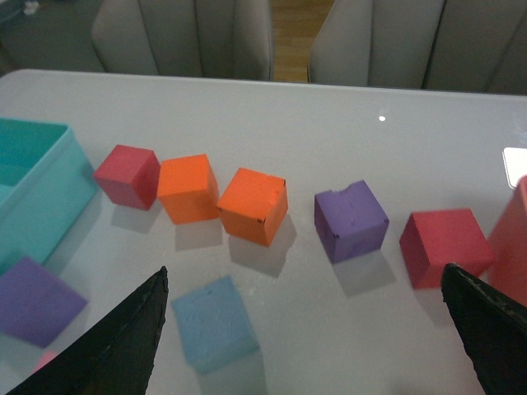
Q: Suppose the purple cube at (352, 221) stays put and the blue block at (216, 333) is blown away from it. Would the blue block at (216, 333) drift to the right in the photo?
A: no
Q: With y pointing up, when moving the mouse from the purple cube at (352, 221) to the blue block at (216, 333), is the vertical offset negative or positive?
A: negative
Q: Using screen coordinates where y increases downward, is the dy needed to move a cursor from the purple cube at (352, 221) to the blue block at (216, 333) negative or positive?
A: positive
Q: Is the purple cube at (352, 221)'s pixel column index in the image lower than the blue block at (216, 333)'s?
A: no
